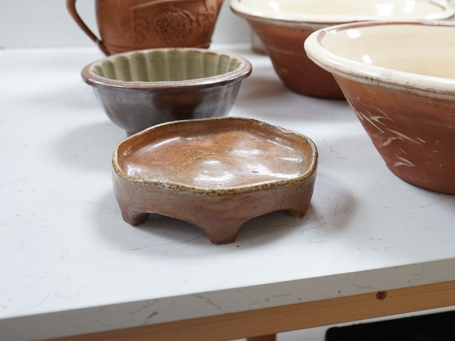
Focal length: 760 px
Work out how far the terracotta jug at x=152, y=11 is from the camera's viewpoint. I need it in cm.
=> 120.0
